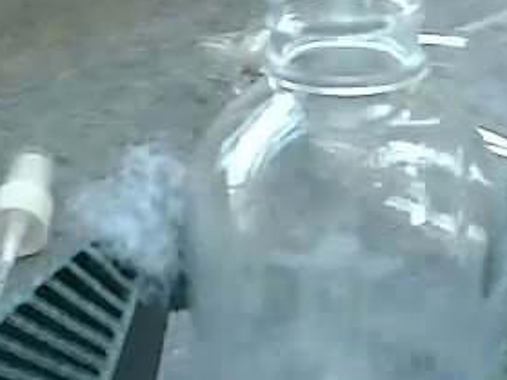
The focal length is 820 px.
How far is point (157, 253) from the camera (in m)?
0.114
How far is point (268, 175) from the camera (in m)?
0.109
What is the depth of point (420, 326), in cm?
10.6
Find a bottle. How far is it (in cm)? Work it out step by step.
Position in the image: (344, 220)
Edges: (188, 234), (493, 234)
Size in the image = 493 - 188 = 305 px
Actual size ~ 4.1 cm
Distance = focal length * actual size / size in the image = 820 * 4.1 / 305 = 11.0 cm
